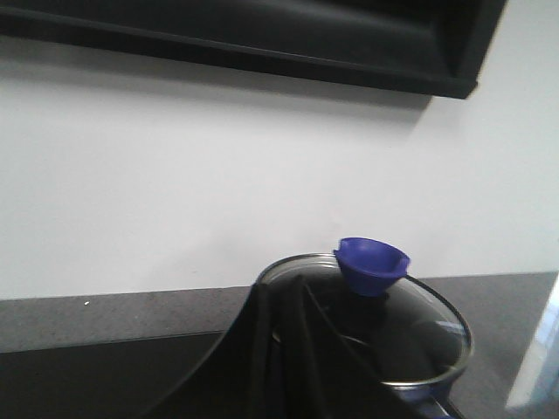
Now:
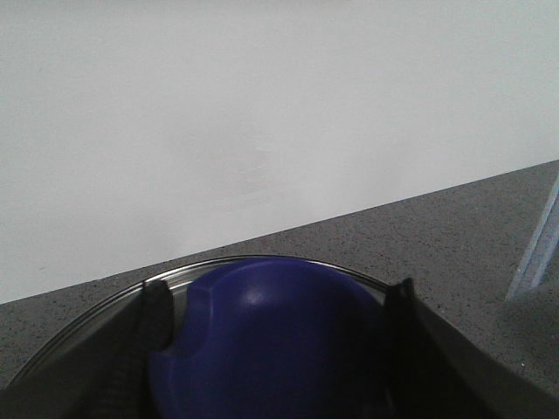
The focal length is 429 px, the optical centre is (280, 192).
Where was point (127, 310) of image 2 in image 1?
on the gripper
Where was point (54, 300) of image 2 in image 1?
[197, 294]
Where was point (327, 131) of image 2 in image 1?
[377, 218]
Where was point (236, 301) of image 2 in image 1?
[348, 250]
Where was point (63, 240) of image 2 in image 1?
[210, 257]
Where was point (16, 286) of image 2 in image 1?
[177, 281]
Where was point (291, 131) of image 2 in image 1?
[354, 214]
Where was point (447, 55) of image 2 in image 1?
[461, 182]
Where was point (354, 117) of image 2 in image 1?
[395, 212]
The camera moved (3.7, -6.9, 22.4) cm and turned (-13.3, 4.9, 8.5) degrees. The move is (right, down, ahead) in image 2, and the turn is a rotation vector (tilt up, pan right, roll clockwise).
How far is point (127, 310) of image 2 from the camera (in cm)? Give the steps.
Match in image 1: it moves with the camera, so can't triangulate
Estimated depth ~ 9.6 cm
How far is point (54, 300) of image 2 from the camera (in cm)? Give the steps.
Match in image 1: (197, 294)
Lens distortion: small
Corrected for the turn = (197, 294) rotated by (13.3, -4.9, -8.5) degrees = (170, 207)
Disparity in x = 170 - 54 = 116 px
Pixels from centre = 170 - 280 = -110 px
Depth = (focal length * move right - pixels from centre * move ahead) / disparity = (429 * 3.7 - (-110) * 22.4) / 116 = (1587.3 - (-2464)) / 116 = 4051.3 / 116 = 34.9 cm
